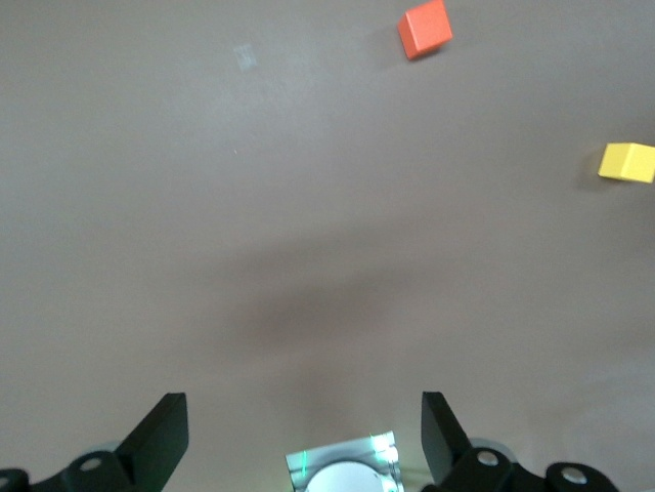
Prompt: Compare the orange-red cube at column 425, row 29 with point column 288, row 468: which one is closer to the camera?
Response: The orange-red cube at column 425, row 29

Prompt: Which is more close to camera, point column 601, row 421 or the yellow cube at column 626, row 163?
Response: The yellow cube at column 626, row 163

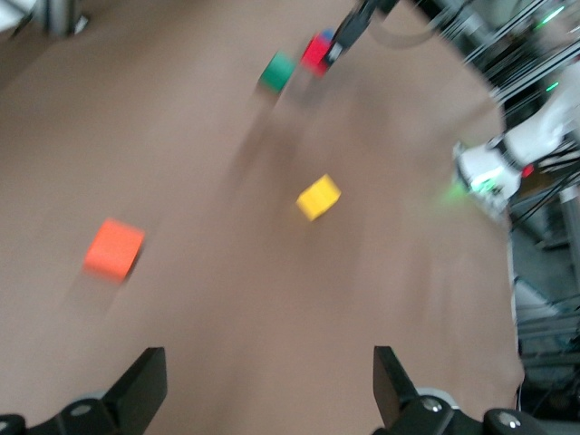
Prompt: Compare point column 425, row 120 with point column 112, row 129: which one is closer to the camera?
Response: Point column 112, row 129

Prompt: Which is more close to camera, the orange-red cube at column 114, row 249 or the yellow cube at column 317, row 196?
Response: The orange-red cube

